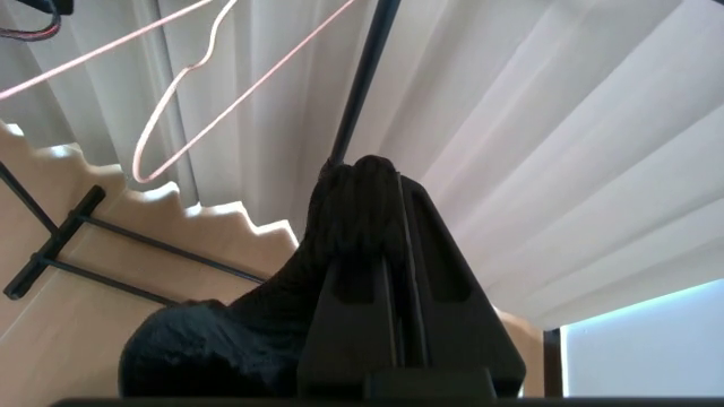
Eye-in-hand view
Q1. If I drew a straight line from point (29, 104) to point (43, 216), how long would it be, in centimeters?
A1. From point (29, 104) to point (43, 216) it is 36.7 centimeters.

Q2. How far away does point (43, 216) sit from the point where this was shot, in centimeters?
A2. In this image, the depth of point (43, 216) is roughly 105.6 centimeters.

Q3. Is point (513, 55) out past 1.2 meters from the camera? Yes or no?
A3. no

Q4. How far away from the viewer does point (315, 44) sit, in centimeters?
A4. The camera is separated from point (315, 44) by 72.2 centimeters.

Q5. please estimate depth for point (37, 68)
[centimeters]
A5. The z-distance from the camera to point (37, 68) is 93.6 centimeters.

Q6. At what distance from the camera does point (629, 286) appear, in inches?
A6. Relative to the camera, point (629, 286) sits at a depth of 41.0 inches.

